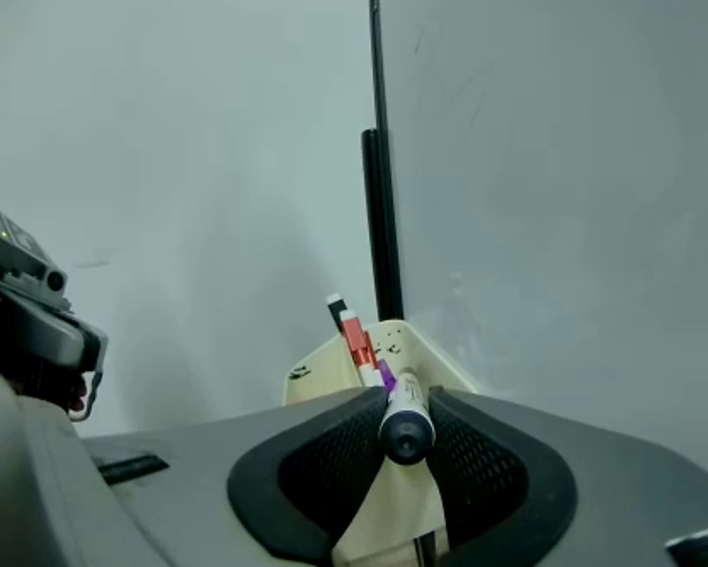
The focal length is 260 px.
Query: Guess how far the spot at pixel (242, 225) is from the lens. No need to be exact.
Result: 53 cm
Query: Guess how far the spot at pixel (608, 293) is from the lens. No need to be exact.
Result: 5 cm
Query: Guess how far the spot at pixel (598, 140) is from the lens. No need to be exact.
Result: 4 cm
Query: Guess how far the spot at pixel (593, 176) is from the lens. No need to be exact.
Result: 5 cm
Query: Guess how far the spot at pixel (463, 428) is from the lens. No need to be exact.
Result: 8 cm
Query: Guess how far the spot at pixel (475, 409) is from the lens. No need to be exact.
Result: 8 cm
